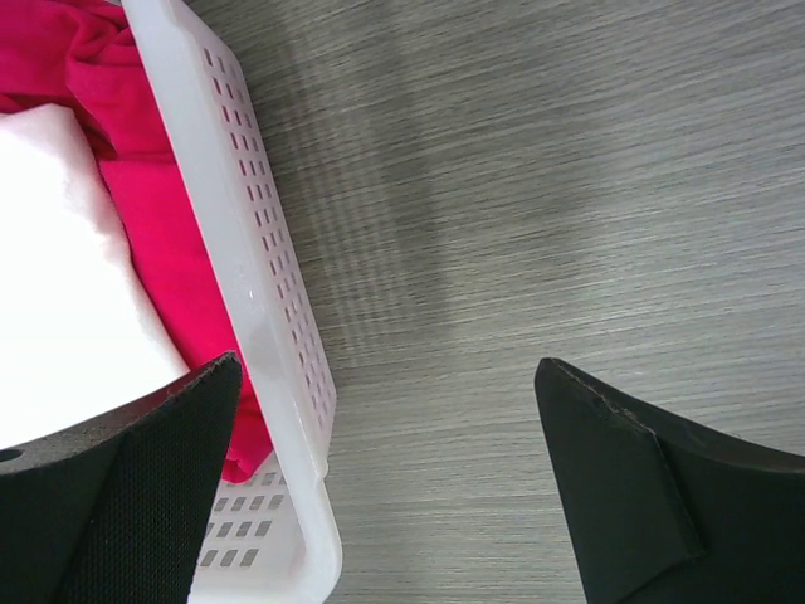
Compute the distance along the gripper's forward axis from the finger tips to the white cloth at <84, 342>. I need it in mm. 47 mm
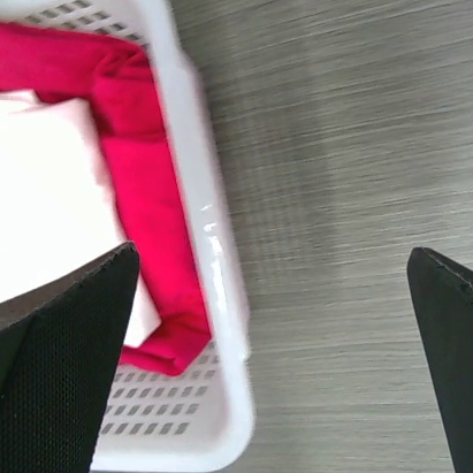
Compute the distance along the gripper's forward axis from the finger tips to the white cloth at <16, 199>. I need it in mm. 101 mm
